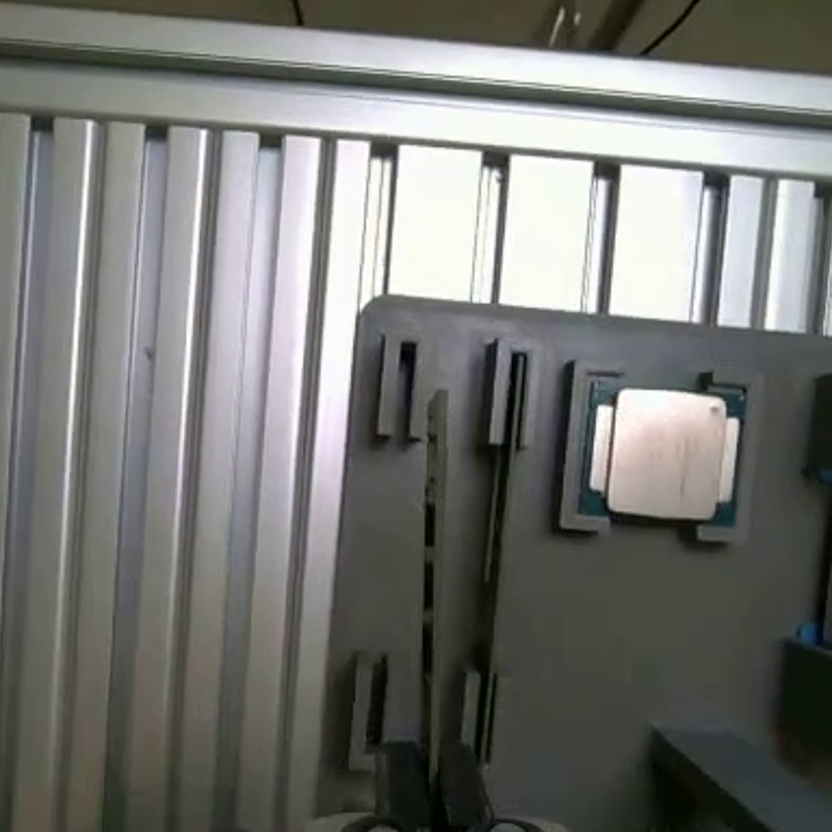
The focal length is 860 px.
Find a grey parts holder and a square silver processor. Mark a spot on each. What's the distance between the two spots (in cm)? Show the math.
Grey parts holder: at (512, 631), depth ≈ 30.1 cm
Square silver processor: at (666, 473), depth ≈ 28.5 cm
Gap in the image plane ≈ 7.3 cm
Depth gap = 30.1 − 28.5 = 1.6 cm
Total distance = √(gap in the image plane² + depth gap²) = √(7.3² + 1.6²) = 7.5 cm
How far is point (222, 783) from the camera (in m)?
0.307
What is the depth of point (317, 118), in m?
0.297
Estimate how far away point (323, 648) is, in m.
0.306
